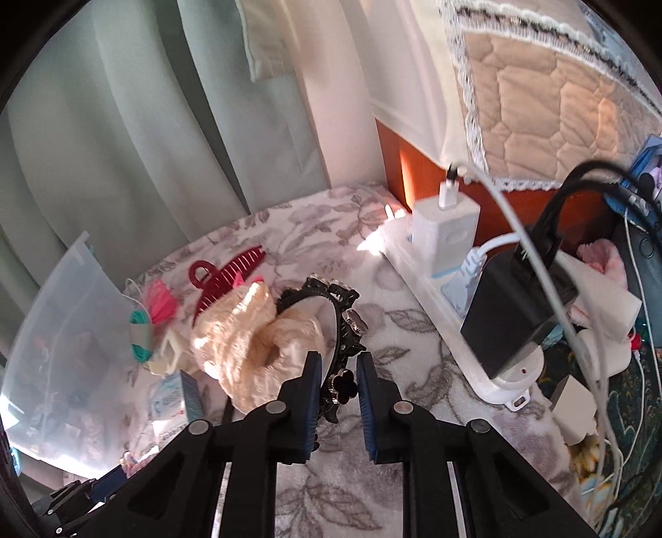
### how far apart the surface at column 229, row 100 and the surface at column 479, row 154
A rough figure will do. Spell it out.
Twenty-nine centimetres

### i need the depth for the surface at column 513, row 159
A rough figure will do. Spell it out.
Fifteen centimetres

### The surface at column 456, row 96 is how far from the camera? A rough figure will do. Spell it out.
Thirteen centimetres

### Let me know the depth of the surface at column 317, row 264. A rough figure will do. Spell it out.
Twenty-seven centimetres

### Depth-wise, how much farther is the surface at column 229, row 100 than the surface at column 479, row 154? A rough figure will do. Spell it out.
Eight centimetres

### Find out if the surface at column 158, row 342 is farther than 20 centimetres from the camera
True or false?
True

### How far apart are the surface at column 227, row 98 and the surface at column 513, row 159 in real space, point to point? A rough figure will do. Spell it out.
Thirty-two centimetres

